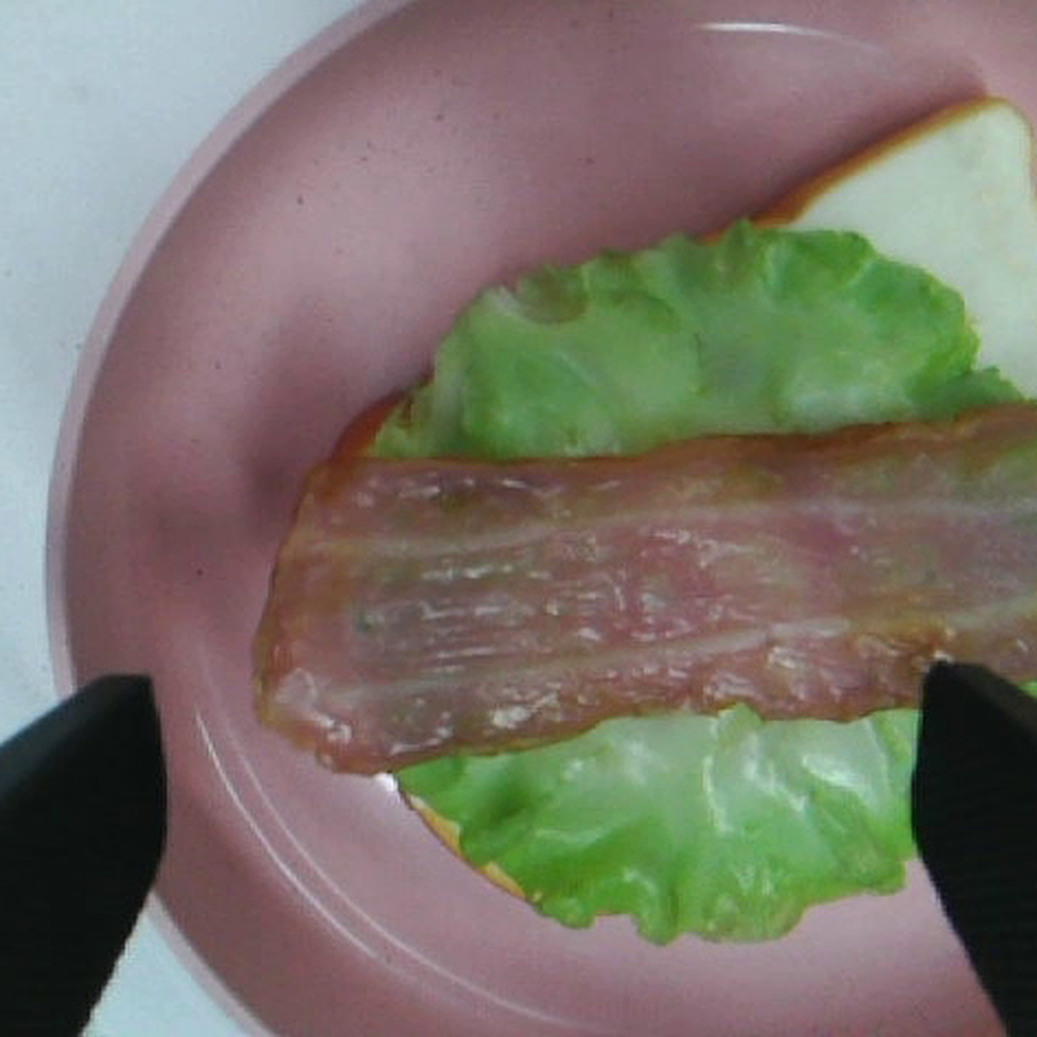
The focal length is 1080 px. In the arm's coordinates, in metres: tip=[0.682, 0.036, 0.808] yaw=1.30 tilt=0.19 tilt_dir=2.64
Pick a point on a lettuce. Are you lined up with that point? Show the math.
Lettuce: at (706, 827)
Spot straight below the gripper: (524, 649)
Offset right in the image ≈ 0.030 m
Offset up in the image ≈ -0.036 m
Image right, in the arm's axes = (cos(yaw), sin(yaw)) = (cos(1.30), sin(1.30)) = (0.267, 0.964)
Image up, in the arm's axes = (-sin(yaw), cos(yaw)) = (-0.964, 0.267)
Move = offset right × image right + offset up × image up = 0.030 × (0.267, 0.964) + (-0.036) × (-0.964, 0.267) = (0.043, 0.019) m
New position = tip + move = (0.682, 0.036) + (0.043, 0.019) = (0.725, 0.055) m
Distance to move = √(0.043² + 0.019²) = 0.047 m
Lined up (within 0.02 m)? 0.047 ≥ 0.02, so no
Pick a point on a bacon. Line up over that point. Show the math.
Bacon: at (462, 607)
Spot straight below the gripper: (524, 649)
Offset right in the image ≈ -0.009 m
Offset up in the image ≈ 0.006 m
Image right, in the arm's axes = (cos(yaw), sin(yaw)) = (cos(1.30), sin(1.30)) = (0.267, 0.964)
Image up, in the arm's axes = (-sin(yaw), cos(yaw)) = (-0.964, 0.267)
Move = offset right × image right + offset up × image up = -0.009 × (0.267, 0.964) + 0.006 × (-0.964, 0.267) = (-0.008, -0.007) m
New position = tip + move = (0.682, 0.036) + (-0.008, -0.007) = (0.674, 0.029) m
Distance to move = √((-0.008)² + (-0.007)²) = 0.011 m
Lined up already (within 0.02 m)? 0.011 < 0.02, so yes
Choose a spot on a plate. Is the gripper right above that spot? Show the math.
Plate: at (471, 135)
Spot straight below the gripper: (524, 649)
Offset right in the image ≈ -0.008 m
Offset up in the image ≈ 0.074 m
Image right, in the arm's axes = (cos(yaw), sin(yaw)) = (cos(1.30), sin(1.30)) = (0.267, 0.964)
Image up, in the arm's axes = (-sin(yaw), cos(yaw)) = (-0.964, 0.267)
Move = offset right × image right + offset up × image up = -0.008 × (0.267, 0.964) + 0.074 × (-0.964, 0.267) = (-0.073, 0.012) m
New position = tip + move = (0.682, 0.036) + (-0.073, 0.012) = (0.609, 0.048) m
Distance to move = √((-0.073)² + 0.012²) = 0.074 m
Lined up (within 0.02 m)? 0.074 ≥ 0.02, so no
